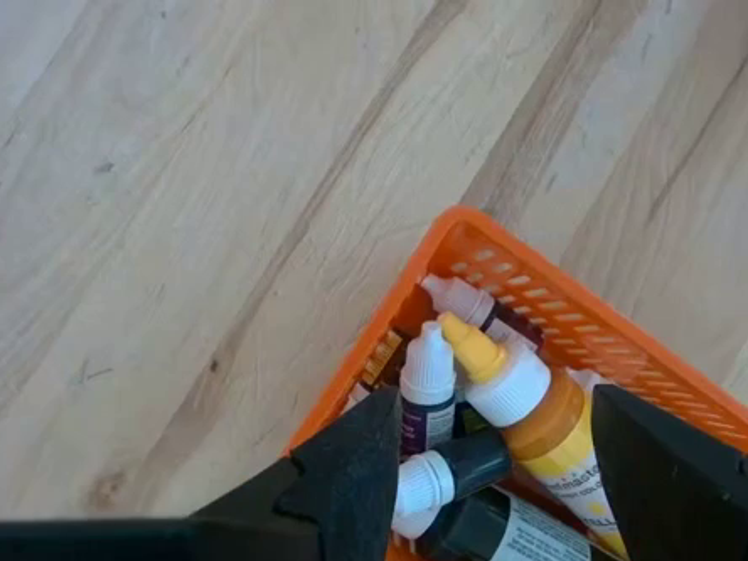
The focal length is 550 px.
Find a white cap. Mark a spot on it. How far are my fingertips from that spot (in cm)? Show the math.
Where the fingertips would meet: at (493, 404), depth ≈ 11.0 cm
White cap: at (428, 373), depth ≈ 16.9 cm
Forward = object depth − fingertip depth = 16.9 − 11.0 = 5.9 cm
Right of the fingertips ≈ -1.4 cm
Down from the fingertips ≈ 0.1 cm
Distance = √(forward² + right² + down²) = √(5.9² + (-1.4)² + 0.1²) = 6.1 cm
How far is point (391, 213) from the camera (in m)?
0.202
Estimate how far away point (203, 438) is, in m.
0.193
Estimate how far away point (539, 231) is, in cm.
21.5
